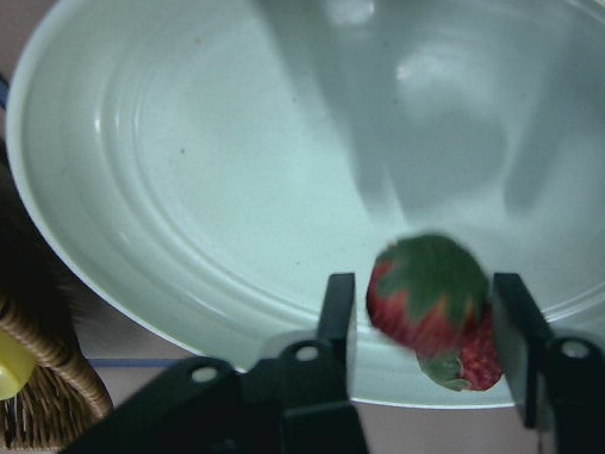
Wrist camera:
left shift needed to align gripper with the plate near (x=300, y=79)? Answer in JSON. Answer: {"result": true}
